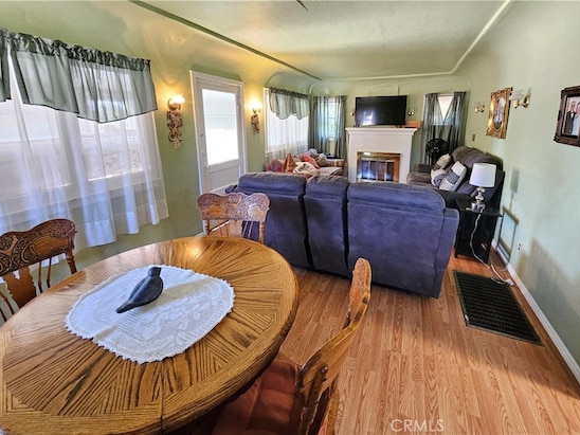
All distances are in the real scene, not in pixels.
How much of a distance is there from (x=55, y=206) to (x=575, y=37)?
3.87 metres

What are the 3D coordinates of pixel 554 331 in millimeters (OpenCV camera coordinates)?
(1789, 774, 1970)

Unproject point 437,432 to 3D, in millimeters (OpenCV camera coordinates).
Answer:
(717, 1040, 1438)

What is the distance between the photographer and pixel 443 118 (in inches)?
249

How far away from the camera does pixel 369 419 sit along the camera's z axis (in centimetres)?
152

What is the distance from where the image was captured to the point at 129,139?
9.33ft

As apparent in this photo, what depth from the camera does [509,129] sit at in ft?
10.9

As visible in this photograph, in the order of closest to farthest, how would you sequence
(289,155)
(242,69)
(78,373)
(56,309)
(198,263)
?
1. (78,373)
2. (56,309)
3. (198,263)
4. (242,69)
5. (289,155)

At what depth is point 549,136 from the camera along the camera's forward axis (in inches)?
91.1

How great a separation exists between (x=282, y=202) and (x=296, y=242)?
41cm

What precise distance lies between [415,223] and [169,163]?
267cm

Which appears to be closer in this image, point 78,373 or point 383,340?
point 78,373

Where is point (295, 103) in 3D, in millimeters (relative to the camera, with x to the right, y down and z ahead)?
(139, -2435, 6486)

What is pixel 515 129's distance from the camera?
3.10m

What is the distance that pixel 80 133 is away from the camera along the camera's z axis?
8.00 feet

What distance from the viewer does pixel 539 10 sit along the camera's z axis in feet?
7.72

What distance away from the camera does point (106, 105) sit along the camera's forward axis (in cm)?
254

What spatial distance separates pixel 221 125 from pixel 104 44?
186 centimetres

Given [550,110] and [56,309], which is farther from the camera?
[550,110]

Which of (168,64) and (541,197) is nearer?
(541,197)

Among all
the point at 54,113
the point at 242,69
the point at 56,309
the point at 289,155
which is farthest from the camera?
the point at 289,155

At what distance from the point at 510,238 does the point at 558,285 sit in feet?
3.69

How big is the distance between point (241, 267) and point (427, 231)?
1404mm
